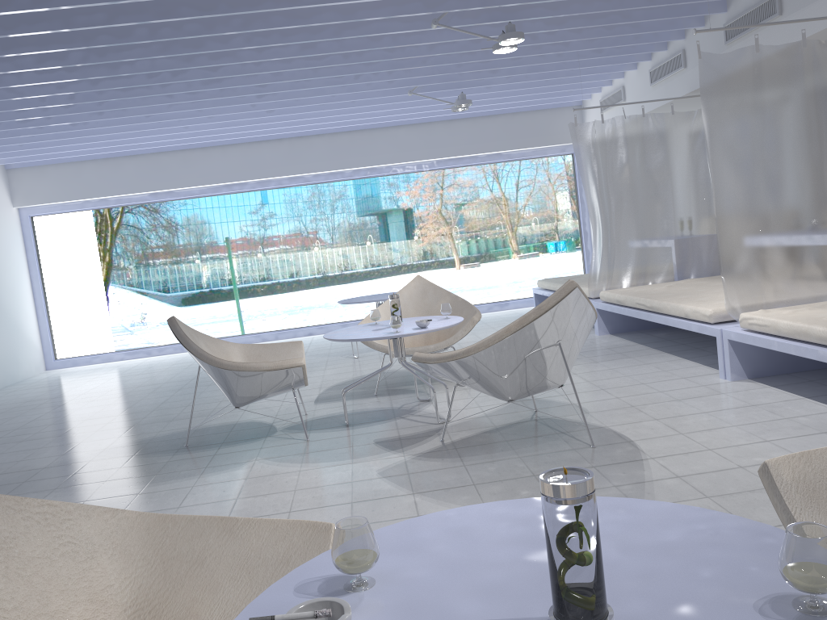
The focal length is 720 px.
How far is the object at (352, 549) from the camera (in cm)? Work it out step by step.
Opposite edges: (355, 516), (355, 591)
Real span ~ 10.6 cm
Span in the image = 591 - 516 = 75 px
Distance from the camera = focal length * real span / span in the image = 720 * 10.6 / 75 = 101.8 cm
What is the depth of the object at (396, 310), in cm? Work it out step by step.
Opposite edges: (395, 293), (396, 328)
Real span ~ 20.7 cm
Span in the image = sqrt((396 - 395)**2 + (328 - 293)**2) = 35 px
Distance from the camera = focal length * real span / span in the image = 720 * 20.7 / 35 = 425.8 cm
